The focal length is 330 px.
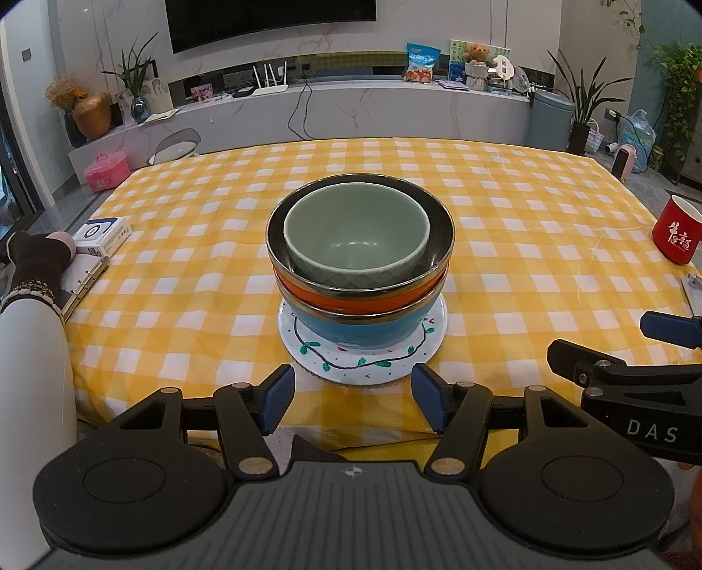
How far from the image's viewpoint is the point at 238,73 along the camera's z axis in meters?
1.511

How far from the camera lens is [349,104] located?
148.6cm

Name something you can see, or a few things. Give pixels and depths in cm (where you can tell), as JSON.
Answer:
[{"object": "sleeve", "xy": [26, 372]}, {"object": "blue bowl", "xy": [357, 327], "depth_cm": 20.5}, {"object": "white plate", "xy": [316, 350], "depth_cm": 25.9}, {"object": "table", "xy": [526, 245], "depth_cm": 36.0}, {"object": "green bowl", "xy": [356, 233], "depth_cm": 24.0}, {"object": "orange bowl", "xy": [359, 295], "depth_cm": 18.7}]

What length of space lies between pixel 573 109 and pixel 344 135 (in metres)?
1.244

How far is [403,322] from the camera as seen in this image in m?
0.212

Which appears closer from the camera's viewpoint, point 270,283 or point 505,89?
point 270,283

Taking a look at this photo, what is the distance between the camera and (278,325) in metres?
0.291

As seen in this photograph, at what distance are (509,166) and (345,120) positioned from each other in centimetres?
128.2

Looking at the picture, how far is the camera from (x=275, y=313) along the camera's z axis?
0.987ft

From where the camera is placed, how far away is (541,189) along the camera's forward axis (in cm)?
45.9

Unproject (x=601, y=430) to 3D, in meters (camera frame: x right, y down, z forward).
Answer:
(0.064, 0.035, 0.060)

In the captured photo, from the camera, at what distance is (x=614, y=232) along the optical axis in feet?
1.254

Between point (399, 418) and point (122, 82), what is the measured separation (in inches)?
95.43

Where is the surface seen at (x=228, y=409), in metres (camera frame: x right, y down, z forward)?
(-0.035, 0.032, 0.083)

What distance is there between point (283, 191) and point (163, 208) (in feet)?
0.685

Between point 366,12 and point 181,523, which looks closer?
point 181,523

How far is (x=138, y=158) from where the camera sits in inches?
63.78

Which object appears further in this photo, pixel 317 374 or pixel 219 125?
pixel 219 125
